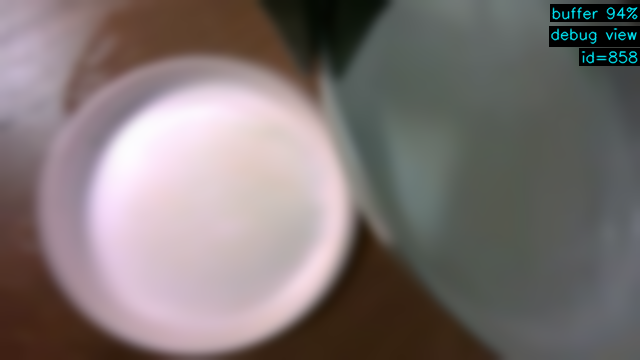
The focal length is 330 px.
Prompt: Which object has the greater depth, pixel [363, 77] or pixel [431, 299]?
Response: pixel [431, 299]

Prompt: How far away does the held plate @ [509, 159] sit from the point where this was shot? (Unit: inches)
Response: 4.8 inches

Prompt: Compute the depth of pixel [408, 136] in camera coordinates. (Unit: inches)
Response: 4.2 inches

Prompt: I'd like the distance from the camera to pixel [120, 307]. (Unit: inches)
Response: 8.5 inches

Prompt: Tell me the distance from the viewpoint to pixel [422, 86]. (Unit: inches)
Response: 4.7 inches

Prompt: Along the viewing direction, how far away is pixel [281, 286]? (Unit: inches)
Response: 9.2 inches

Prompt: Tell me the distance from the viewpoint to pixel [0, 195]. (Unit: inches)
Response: 8.1 inches

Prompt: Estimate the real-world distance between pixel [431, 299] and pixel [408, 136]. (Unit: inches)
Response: 8.0 inches

